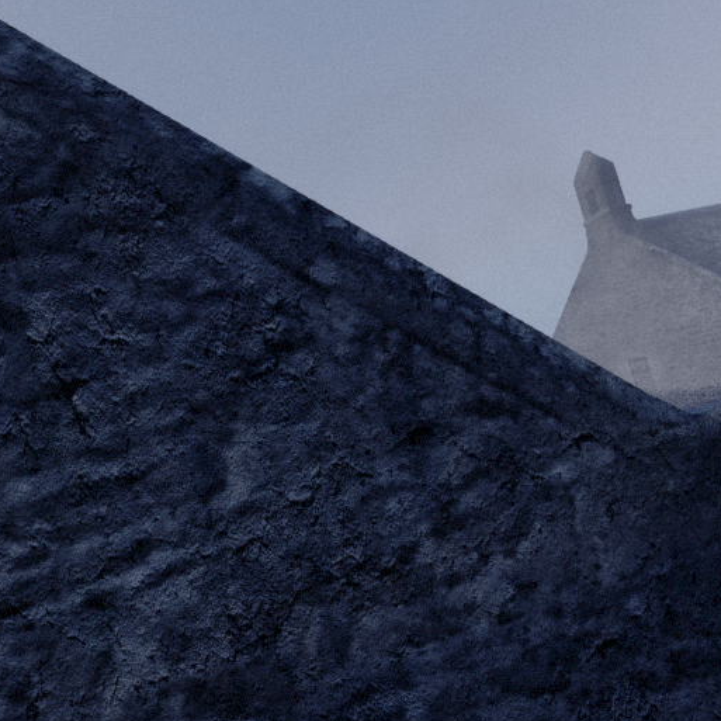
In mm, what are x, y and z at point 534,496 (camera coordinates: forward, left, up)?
(1564, -607, -479)

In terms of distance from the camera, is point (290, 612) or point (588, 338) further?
point (588, 338)

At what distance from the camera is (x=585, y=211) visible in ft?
81.1

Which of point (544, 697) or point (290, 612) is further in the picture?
point (544, 697)

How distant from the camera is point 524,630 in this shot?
4.91 ft

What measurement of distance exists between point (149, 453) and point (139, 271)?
0.57 meters

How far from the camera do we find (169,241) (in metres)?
1.45

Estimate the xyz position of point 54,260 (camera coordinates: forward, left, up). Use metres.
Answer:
(1.38, 0.94, 0.30)

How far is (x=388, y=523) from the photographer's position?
4.78 feet

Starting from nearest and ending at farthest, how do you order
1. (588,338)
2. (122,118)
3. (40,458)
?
(40,458), (122,118), (588,338)

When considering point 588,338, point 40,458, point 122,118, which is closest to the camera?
point 40,458

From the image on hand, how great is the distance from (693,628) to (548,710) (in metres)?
0.62

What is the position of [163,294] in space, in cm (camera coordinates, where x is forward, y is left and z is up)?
(142, 62, 21)

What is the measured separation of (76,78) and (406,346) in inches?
56.7

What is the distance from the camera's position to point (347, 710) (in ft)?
4.46

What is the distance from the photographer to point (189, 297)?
1.44 m

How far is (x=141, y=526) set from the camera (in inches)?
51.8

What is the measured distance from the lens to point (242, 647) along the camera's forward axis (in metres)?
1.33

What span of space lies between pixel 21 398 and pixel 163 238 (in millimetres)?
639

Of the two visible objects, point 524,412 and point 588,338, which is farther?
point 588,338

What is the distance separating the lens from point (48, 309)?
4.44ft

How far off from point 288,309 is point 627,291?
2589cm

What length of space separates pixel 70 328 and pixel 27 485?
0.48 meters
